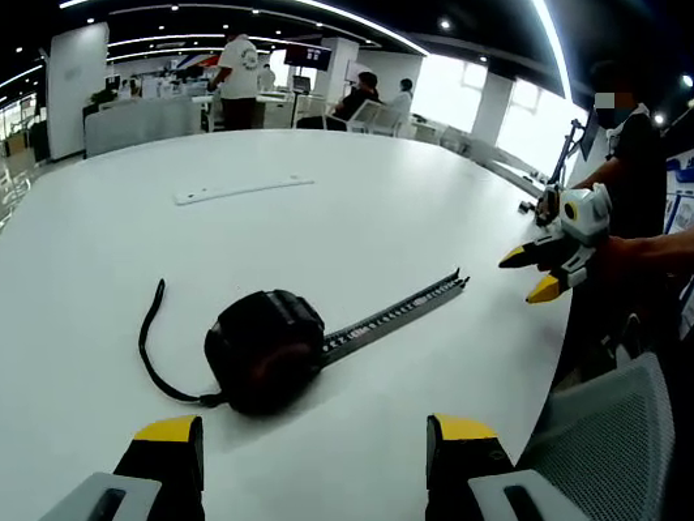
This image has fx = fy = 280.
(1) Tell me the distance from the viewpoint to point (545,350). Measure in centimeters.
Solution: The camera is 31.8 centimeters from point (545,350).
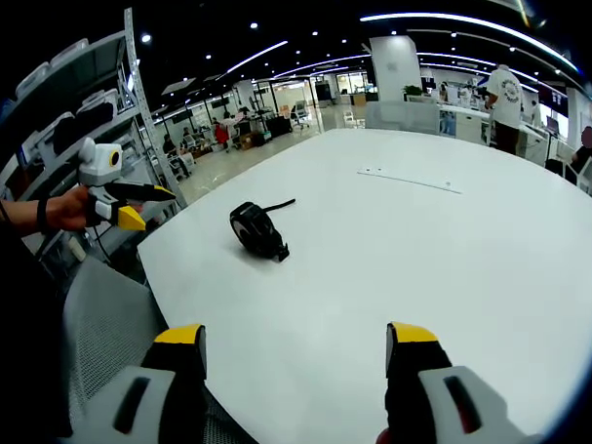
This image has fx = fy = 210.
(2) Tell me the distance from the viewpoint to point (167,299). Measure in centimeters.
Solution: The camera is 31.2 centimeters from point (167,299).
